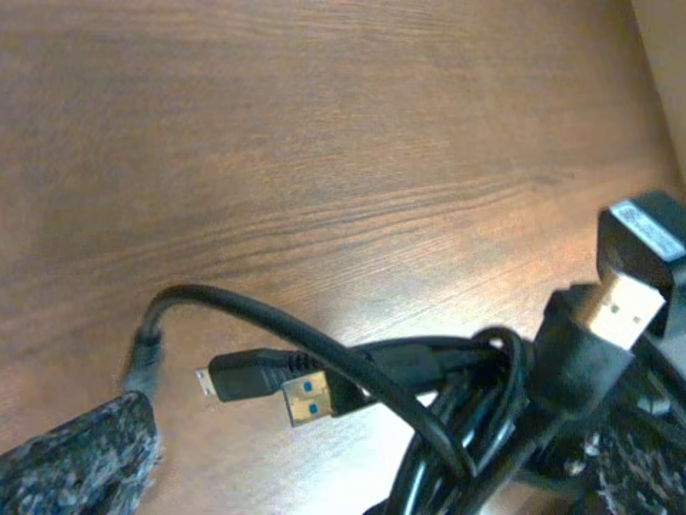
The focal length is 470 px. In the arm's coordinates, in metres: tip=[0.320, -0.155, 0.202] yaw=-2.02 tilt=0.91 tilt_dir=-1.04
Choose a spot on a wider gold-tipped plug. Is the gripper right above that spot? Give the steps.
Wider gold-tipped plug: at (309, 398)
Going straight down, the gripper lands at: (165, 393)
Offset right in the image ≈ 0.032 m
Offset up in the image ≈ 0.001 m
Image right, in the arm's axes = (cos(yaw), sin(yaw)) = (cos(-2.02), sin(-2.02)) = (-0.434, -0.901)
Image up, in the arm's axes = (-sin(yaw), cos(yaw)) = (0.901, -0.434)
Move = offset right · image right + offset up · image up = 0.032 · (-0.434, -0.901) + 0.001 · (0.901, -0.434) = (-0.013, -0.029) m
New position = tip + move = (0.320, -0.155) + (-0.013, -0.029) = (0.307, -0.184) m
Length of the move = √((-0.013)² + (-0.029)²) = 0.032 m
Lined up (within 0.02 m)? 0.032 ≥ 0.02, so no
